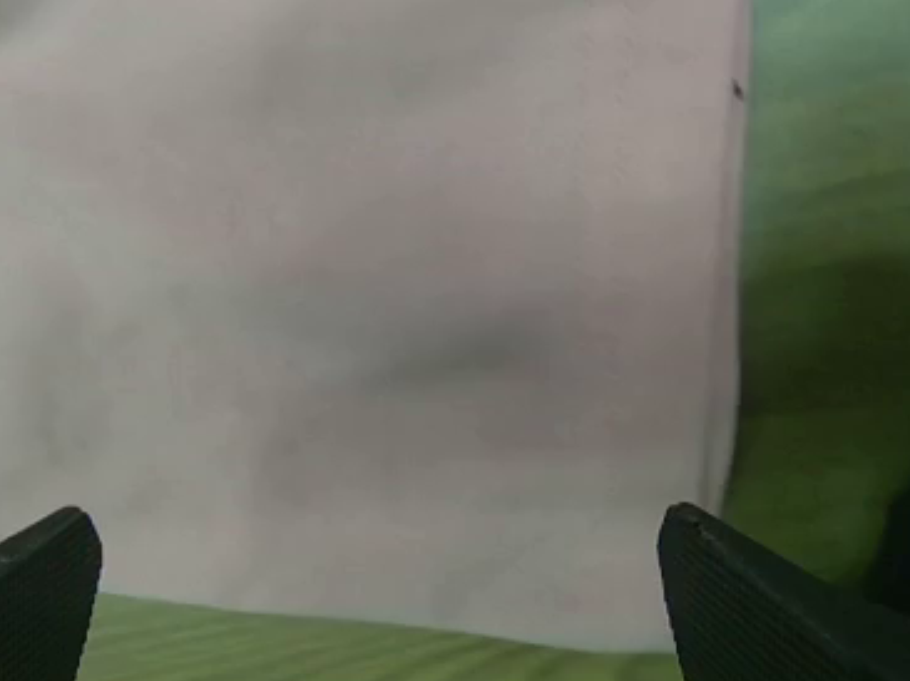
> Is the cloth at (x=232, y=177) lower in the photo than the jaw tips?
no
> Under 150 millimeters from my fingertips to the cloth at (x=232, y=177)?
yes
